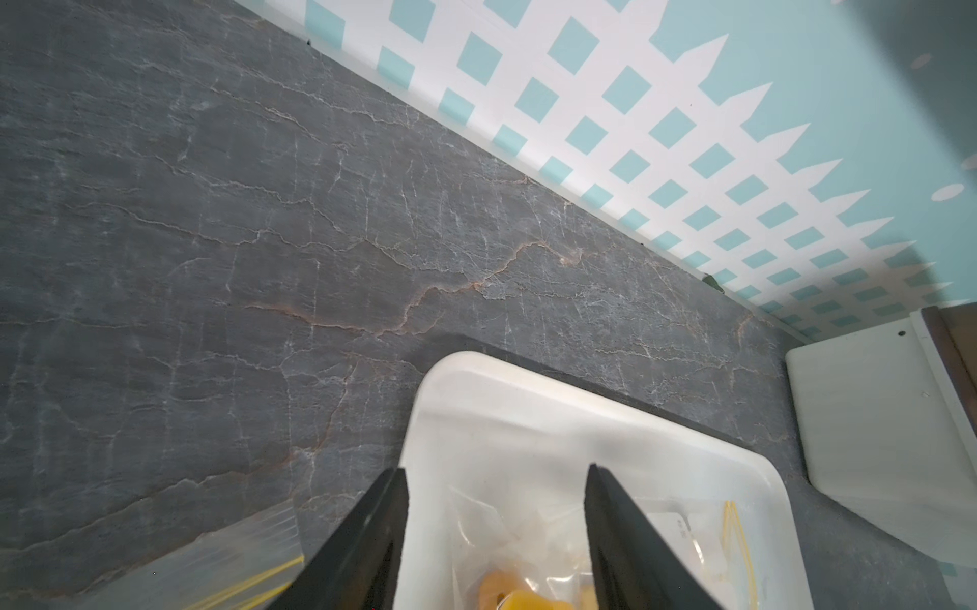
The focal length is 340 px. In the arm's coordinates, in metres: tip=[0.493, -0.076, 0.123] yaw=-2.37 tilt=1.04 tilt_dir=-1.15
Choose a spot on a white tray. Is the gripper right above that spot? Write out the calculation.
White tray: pixel (507, 433)
Where the gripper would land: (387, 486)
Offset right in the image ≈ 0.072 m
Offset up in the image ≈ 0.028 m
Image right, in the arm's axes = (cos(yaw), sin(yaw)) = (cos(-2.37), sin(-2.37)) = (-0.717, -0.697)
Image up, in the arm's axes = (-sin(yaw), cos(yaw)) = (0.697, -0.717)
Move = offset right · image right + offset up · image up = 0.072 · (-0.717, -0.697) + 0.028 · (0.697, -0.717) = (-0.032, -0.070) m
Target = tip + move = (0.493, -0.076) + (-0.032, -0.070) = (0.461, -0.146) m
Distance to move = √((-0.032)² + (-0.070)²) = 0.077 m
Lined up (within 0.02 m)? 0.077 ≥ 0.02, so no
